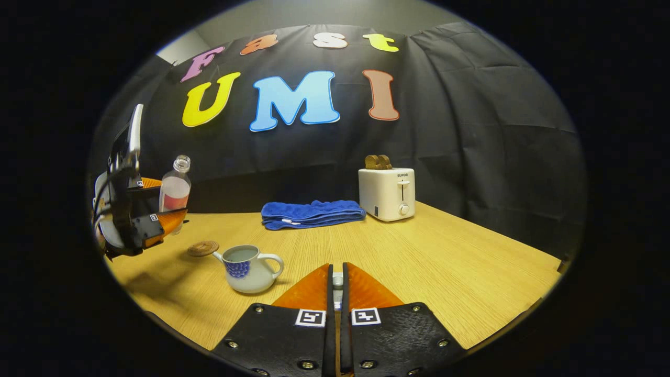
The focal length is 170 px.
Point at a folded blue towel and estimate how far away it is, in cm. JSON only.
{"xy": [312, 213], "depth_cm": 51.9}
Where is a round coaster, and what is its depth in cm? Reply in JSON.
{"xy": [203, 247], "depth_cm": 29.8}
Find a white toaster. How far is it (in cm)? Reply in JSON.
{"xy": [387, 194], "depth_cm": 45.2}
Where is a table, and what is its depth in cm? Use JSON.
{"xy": [445, 272], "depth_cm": 19.1}
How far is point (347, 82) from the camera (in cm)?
60.7
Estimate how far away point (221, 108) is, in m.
0.514
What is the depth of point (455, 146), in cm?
55.8
